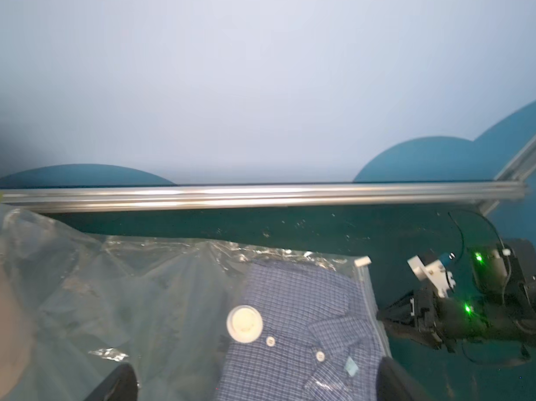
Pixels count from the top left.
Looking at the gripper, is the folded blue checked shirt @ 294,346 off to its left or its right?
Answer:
right
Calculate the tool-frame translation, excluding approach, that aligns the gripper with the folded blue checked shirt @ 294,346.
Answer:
Right by 0.059 metres / down by 0.321 metres
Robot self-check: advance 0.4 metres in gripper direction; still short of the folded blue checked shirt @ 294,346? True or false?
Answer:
False
